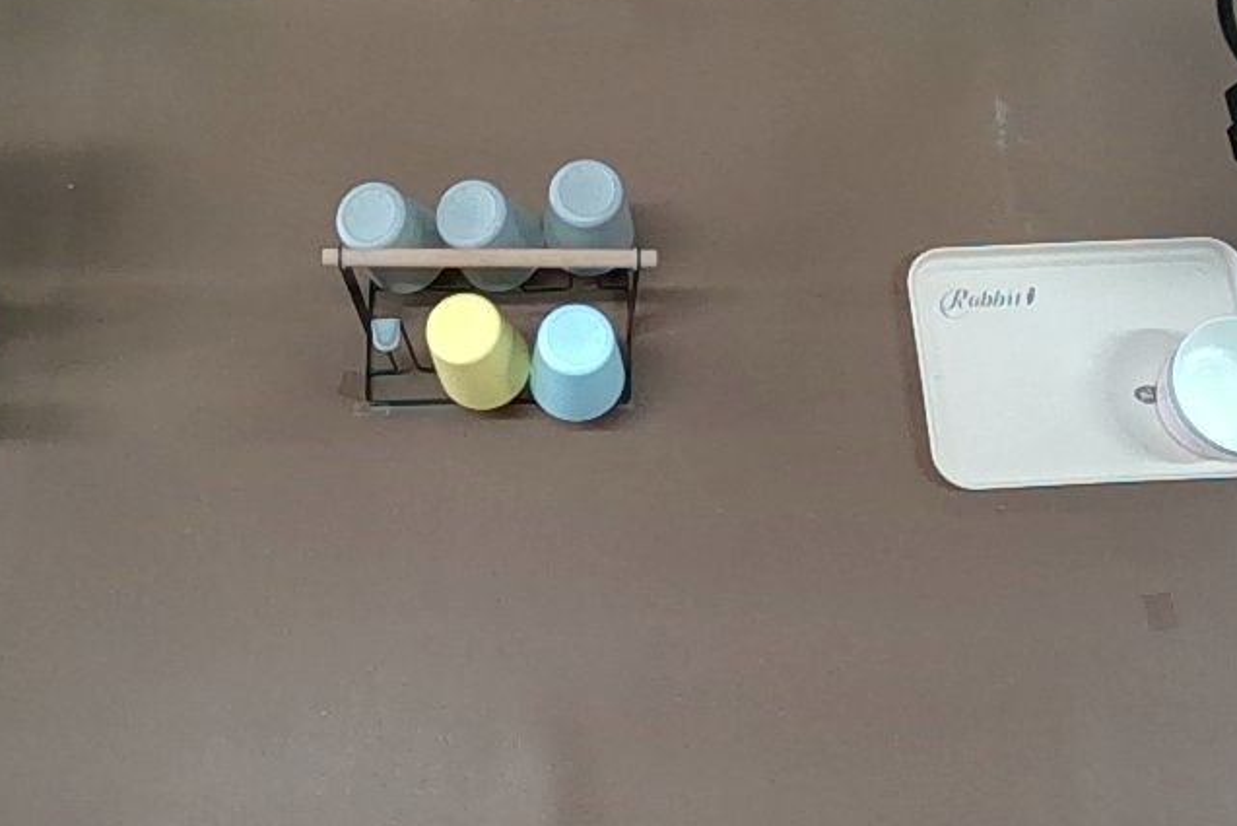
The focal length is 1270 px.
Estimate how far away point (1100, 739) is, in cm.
101.3
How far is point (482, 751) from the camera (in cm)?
101.3
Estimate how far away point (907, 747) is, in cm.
101.1
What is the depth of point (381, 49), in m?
1.223
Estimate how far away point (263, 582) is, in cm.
105.7
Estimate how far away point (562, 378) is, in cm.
95.0
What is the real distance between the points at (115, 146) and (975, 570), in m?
0.860
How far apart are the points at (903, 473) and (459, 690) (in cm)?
41.9
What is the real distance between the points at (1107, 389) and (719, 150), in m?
0.404
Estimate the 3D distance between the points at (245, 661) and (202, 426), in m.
0.207
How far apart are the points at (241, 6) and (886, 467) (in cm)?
75.0
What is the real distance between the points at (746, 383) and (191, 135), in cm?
56.6
